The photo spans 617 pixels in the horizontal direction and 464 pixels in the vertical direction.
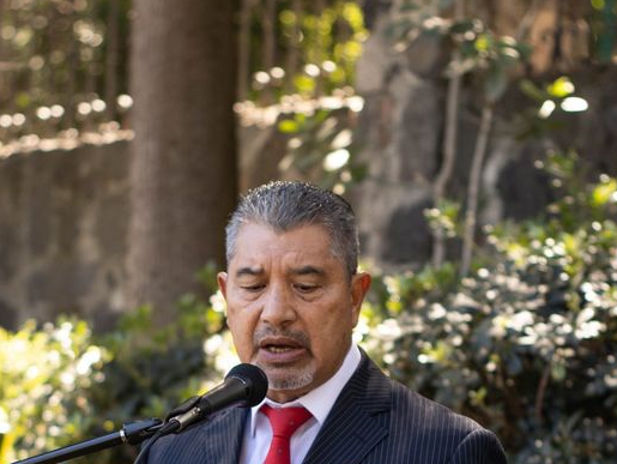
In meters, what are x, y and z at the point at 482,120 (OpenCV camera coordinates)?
(0.76, -0.48, 12.24)

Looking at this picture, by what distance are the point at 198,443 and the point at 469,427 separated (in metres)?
0.72

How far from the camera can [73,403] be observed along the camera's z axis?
440 inches

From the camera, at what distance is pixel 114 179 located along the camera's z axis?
17311 millimetres

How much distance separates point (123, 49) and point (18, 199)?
3.93 m

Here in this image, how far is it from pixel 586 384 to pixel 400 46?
354 cm

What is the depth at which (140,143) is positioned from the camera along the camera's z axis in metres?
14.3

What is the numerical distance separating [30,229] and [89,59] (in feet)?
8.54

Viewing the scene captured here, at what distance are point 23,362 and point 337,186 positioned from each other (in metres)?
1.66

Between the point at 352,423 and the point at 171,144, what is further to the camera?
the point at 171,144

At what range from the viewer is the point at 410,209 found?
499 inches

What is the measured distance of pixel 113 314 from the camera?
17266 mm

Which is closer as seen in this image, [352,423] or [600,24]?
[352,423]

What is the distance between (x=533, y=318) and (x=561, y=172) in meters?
1.61

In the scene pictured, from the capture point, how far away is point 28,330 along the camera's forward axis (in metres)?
14.3

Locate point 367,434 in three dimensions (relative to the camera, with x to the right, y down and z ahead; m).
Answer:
(0.13, 0.44, 6.11)

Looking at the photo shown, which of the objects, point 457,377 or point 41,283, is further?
point 41,283

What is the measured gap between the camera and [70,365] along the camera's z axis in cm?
1164

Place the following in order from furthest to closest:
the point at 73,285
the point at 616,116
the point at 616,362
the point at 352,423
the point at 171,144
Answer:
the point at 73,285, the point at 171,144, the point at 616,116, the point at 616,362, the point at 352,423

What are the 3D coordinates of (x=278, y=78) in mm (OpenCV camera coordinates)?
(-174, -889, 16299)

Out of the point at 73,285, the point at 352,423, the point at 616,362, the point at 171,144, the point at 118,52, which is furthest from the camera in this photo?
the point at 118,52

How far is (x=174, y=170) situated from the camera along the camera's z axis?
46.4 feet

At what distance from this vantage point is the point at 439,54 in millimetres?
12595
